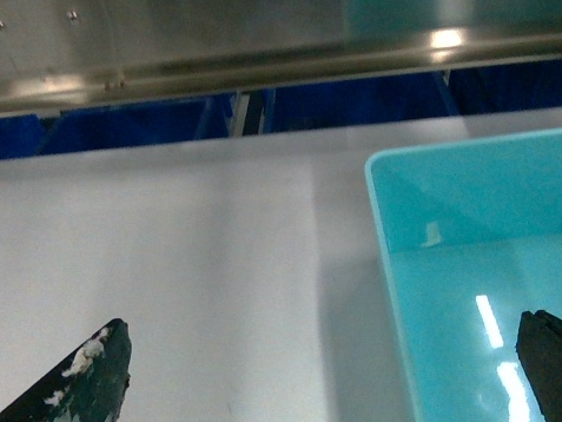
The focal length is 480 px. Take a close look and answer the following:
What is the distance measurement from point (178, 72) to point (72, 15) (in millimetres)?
86

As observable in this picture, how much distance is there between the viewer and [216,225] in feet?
1.349

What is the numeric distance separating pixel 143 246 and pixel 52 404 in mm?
347

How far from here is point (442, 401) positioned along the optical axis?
28.4cm

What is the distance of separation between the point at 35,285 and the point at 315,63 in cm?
29.3

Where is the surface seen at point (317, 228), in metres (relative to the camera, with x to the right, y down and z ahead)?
(0.029, 0.014, 0.391)

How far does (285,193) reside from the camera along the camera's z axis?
42.3cm

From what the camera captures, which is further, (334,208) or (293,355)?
(334,208)

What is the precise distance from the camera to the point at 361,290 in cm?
34.5

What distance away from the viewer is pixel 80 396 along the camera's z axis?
0.253 feet

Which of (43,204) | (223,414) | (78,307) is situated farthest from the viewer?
(43,204)

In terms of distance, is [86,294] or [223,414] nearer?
[223,414]

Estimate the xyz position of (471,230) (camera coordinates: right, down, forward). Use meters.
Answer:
(0.134, 0.014, 0.335)

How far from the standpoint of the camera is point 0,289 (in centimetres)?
40.4

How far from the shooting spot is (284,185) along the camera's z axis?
430mm

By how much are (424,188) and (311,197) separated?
0.424 feet

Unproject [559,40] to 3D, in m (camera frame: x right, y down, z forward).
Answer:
(0.212, -0.130, 0.367)

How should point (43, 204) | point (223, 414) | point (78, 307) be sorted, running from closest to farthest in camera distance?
point (223, 414) < point (78, 307) < point (43, 204)

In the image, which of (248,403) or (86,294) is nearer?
(248,403)

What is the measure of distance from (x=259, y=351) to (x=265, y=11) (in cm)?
24.5

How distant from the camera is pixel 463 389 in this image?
0.941ft

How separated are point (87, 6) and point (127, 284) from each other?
214mm

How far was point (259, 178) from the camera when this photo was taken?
44.1cm
